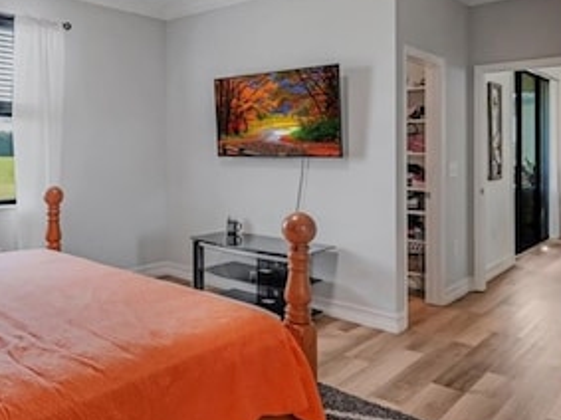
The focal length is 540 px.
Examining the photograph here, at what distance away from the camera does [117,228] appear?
4679 mm

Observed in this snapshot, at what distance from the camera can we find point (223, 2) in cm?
453

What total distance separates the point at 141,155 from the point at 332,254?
6.32 feet

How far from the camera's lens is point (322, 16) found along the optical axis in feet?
13.4

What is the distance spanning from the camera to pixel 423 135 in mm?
5107

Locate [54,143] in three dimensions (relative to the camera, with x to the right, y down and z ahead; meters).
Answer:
(-1.78, -0.51, 3.95)

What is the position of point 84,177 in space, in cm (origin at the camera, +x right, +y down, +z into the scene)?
(-167, -27, 433)

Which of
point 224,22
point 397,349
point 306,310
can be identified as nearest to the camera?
point 306,310

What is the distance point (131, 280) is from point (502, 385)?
6.84 feet

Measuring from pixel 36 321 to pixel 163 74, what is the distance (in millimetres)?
3551

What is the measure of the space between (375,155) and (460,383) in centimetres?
149

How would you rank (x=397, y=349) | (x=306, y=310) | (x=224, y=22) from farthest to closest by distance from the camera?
(x=224, y=22)
(x=397, y=349)
(x=306, y=310)

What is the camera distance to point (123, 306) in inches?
85.4

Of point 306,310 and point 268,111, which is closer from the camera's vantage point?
point 306,310

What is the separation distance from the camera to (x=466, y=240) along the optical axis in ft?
17.1

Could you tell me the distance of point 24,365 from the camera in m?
1.56

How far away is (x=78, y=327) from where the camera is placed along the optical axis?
1.90 meters

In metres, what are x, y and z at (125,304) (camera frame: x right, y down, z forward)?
(-0.65, 0.38, 2.20)

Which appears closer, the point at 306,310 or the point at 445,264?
the point at 306,310

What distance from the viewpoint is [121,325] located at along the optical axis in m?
1.94

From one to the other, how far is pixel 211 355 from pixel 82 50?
3.28 metres

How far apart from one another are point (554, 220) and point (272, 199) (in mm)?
5397
